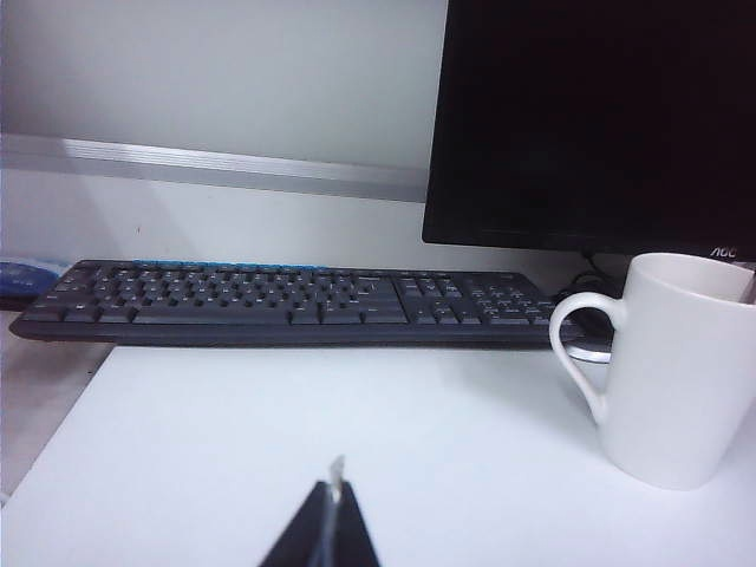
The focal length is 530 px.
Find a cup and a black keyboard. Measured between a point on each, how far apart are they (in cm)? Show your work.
Cup: pixel (673, 404), depth ≈ 29.5 cm
Black keyboard: pixel (103, 300), depth ≈ 41.0 cm
Gap across the image ≈ 37.7 cm
Depth gap = 41.0 − 29.5 = 11.5 cm
Straight-line distance = √(gap across the image² + depth gap²) = √(37.7² + 11.5²) = 39.4 cm
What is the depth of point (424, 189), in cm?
60.3
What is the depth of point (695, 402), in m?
0.29
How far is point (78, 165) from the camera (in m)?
0.57
